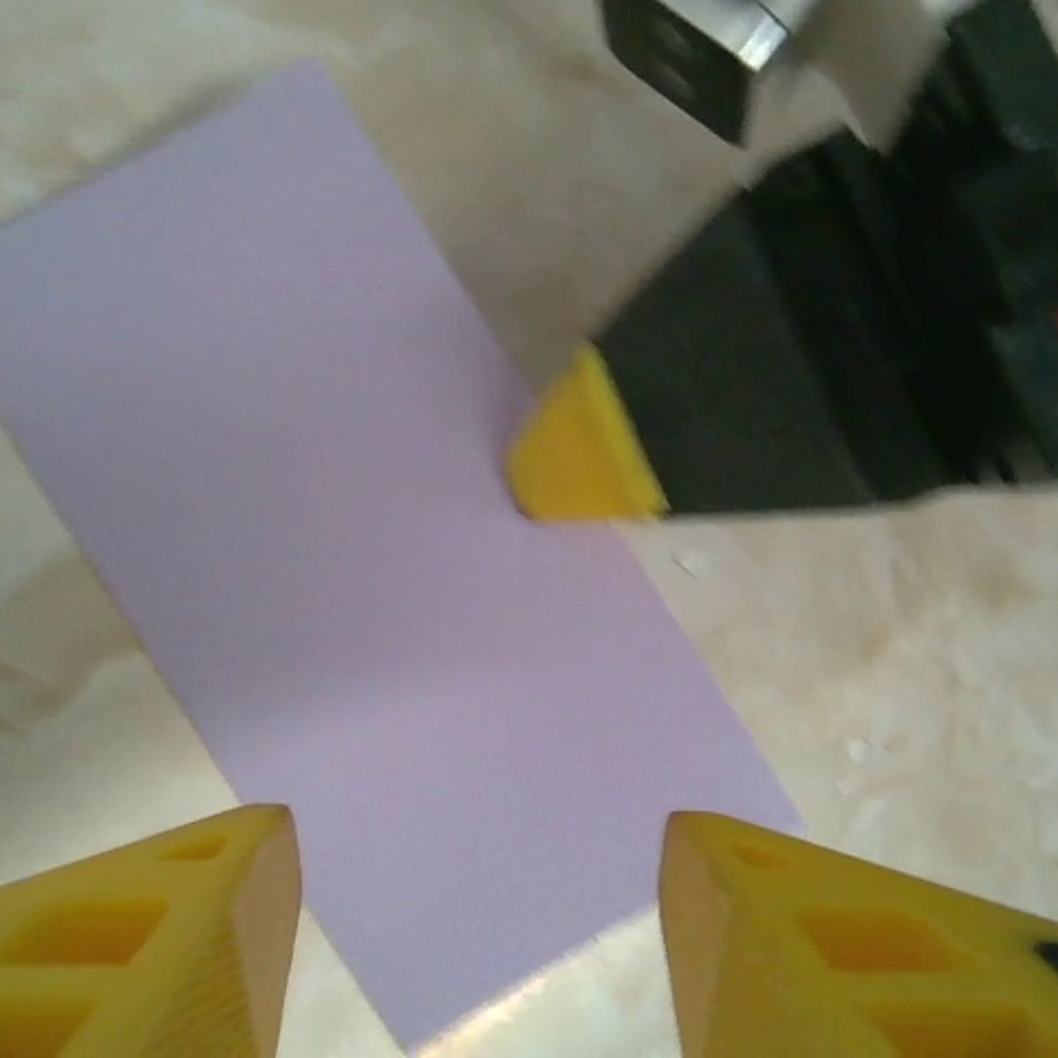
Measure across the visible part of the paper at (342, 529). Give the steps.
Actual span: about 21.2 cm
Edge pixels: (114, 172), (598, 930)
Span in pixels = sqrt((598 - 114)^2 + (930 - 172)^2) = 899 px
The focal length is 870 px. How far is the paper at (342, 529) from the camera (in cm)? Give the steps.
Depth = focal length * actual span / span in pixels = 870 * 21.2 / 899 = 20.5 cm
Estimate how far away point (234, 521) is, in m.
0.194
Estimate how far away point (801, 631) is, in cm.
24.7
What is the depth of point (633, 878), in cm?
21.2
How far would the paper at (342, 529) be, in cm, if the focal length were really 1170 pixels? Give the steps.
Depth = focal length * actual span / span in pixels = 1170 * 21.2 / 899 = 27.6 cm
